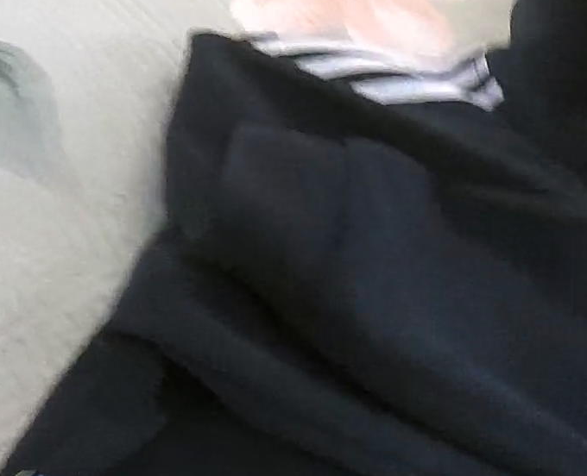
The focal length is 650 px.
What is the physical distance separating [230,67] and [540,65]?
176 mm

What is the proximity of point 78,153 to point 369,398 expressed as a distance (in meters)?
0.20

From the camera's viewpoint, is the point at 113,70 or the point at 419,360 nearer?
the point at 419,360

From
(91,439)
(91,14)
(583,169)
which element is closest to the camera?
(91,439)

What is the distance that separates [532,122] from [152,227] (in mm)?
217

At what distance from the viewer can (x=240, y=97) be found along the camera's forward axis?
1.072ft

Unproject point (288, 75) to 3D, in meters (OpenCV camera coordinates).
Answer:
(-0.001, -0.086, 0.338)

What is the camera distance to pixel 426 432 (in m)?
0.23

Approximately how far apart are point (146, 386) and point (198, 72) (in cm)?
18.1

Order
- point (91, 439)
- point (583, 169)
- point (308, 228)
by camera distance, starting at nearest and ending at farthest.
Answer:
point (91, 439) < point (308, 228) < point (583, 169)

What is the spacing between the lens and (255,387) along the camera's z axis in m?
0.22

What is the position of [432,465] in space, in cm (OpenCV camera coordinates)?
(5.2, 8.1, 22.5)

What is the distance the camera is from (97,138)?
13.00 inches

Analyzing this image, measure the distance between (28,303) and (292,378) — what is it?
0.414 feet

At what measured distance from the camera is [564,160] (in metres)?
0.34

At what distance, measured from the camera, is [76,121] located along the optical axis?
0.34 m

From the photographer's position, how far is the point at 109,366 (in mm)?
223

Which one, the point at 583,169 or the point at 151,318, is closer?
the point at 151,318

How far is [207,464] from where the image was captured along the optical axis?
0.22 meters

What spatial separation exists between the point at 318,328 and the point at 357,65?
20.2 centimetres

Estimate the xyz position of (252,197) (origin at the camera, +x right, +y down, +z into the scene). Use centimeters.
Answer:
(-1.5, -1.5, 24.5)

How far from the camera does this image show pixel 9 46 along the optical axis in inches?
14.69

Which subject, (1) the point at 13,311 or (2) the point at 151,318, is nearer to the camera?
(2) the point at 151,318
